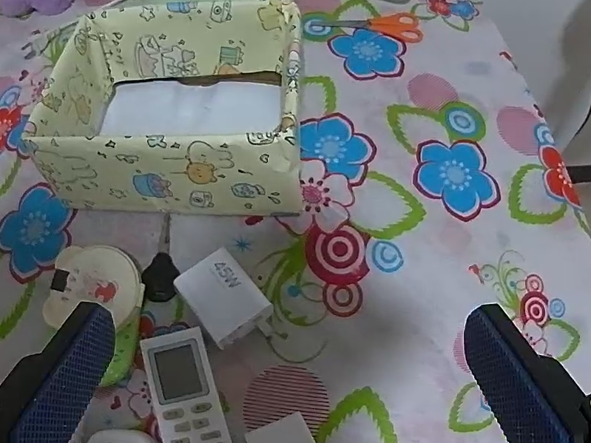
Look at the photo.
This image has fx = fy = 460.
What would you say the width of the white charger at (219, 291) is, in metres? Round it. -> 0.04 metres
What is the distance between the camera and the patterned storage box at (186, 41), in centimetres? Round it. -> 39 centimetres
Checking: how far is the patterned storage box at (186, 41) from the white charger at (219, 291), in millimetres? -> 223 millimetres
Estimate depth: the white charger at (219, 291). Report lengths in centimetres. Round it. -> 30 centimetres
